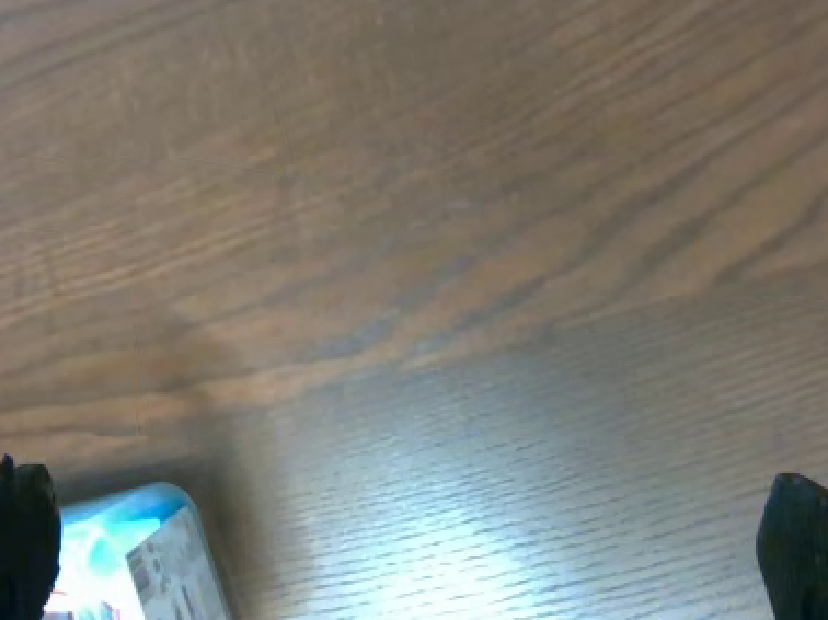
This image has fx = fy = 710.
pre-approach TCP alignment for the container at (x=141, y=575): left: 11.8 cm; down: 18.1 cm
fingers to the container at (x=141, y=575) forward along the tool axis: 15.4 cm
